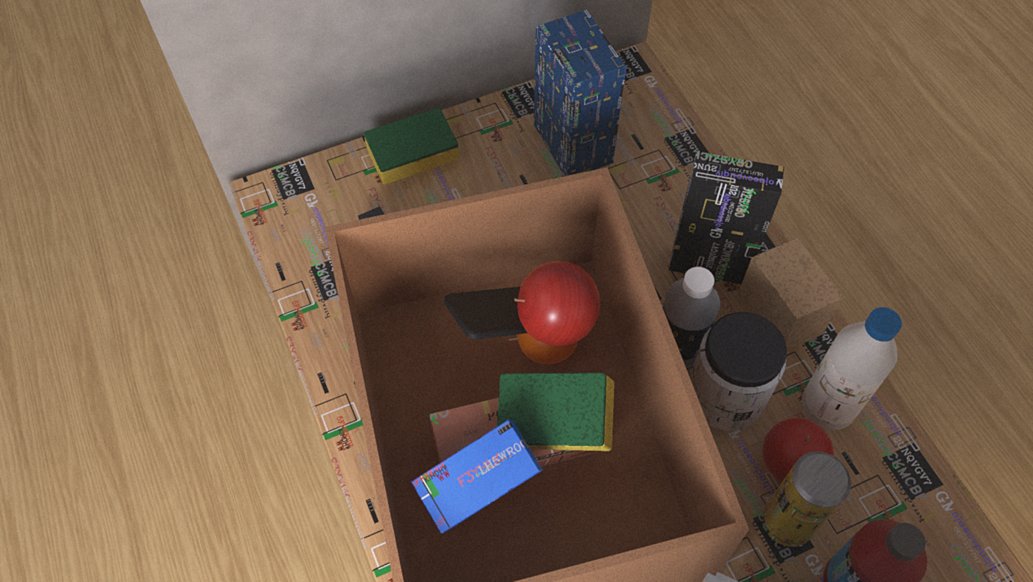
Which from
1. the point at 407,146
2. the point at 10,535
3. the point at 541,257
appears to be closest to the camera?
the point at 541,257

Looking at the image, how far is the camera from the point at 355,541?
64.29 inches

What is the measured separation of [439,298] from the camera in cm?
112.4

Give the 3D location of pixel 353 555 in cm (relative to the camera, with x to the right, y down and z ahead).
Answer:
(-27.5, 44.5, 162.1)

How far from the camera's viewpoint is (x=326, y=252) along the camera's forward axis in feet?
3.809

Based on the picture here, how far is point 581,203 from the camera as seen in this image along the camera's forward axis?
104.2cm

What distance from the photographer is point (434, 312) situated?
3.659 feet

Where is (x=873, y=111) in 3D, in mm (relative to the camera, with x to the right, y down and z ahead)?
(788, -395, 2121)

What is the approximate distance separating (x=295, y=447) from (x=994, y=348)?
1316mm

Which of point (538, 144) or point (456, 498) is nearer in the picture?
point (456, 498)

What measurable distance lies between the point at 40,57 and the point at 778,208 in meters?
1.690

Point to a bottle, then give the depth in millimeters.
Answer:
(691,310), 991 millimeters

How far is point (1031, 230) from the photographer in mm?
1958

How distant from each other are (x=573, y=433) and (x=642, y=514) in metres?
0.170

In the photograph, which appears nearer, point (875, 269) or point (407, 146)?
point (407, 146)

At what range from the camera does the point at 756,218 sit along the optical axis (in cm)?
102.5

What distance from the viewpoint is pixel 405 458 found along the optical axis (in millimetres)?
1023

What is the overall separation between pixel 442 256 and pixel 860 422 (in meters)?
0.492
